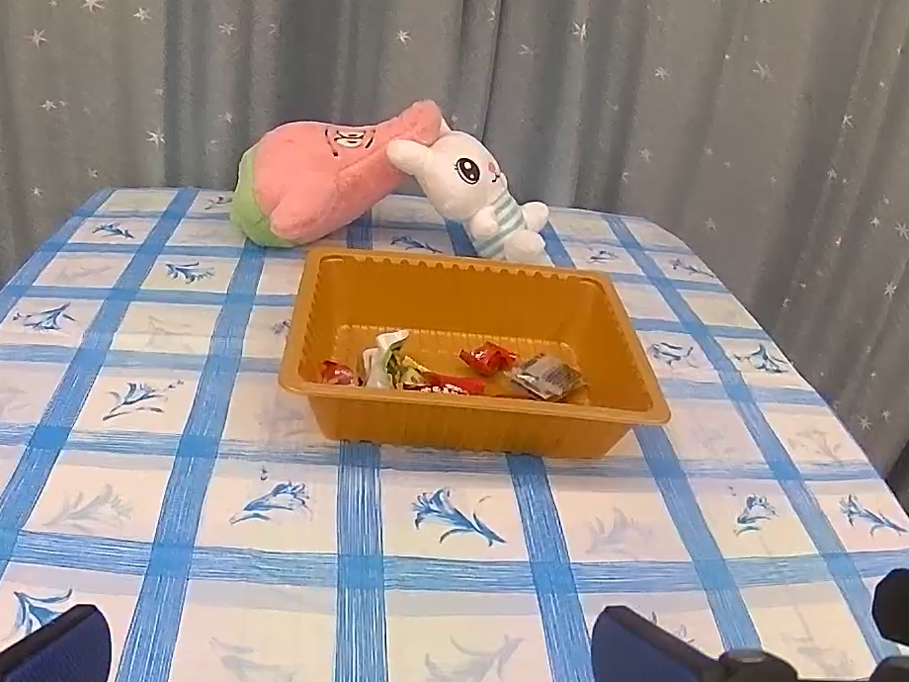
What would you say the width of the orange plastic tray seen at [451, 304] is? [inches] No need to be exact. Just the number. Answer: 11
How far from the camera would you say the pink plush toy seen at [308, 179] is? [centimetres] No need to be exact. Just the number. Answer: 72
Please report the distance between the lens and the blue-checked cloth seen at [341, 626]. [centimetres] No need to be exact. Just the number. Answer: 41
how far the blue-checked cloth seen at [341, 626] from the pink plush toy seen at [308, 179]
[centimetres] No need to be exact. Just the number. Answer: 49
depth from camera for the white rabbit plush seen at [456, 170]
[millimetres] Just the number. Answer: 714
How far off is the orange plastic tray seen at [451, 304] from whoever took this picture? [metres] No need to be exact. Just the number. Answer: 0.65
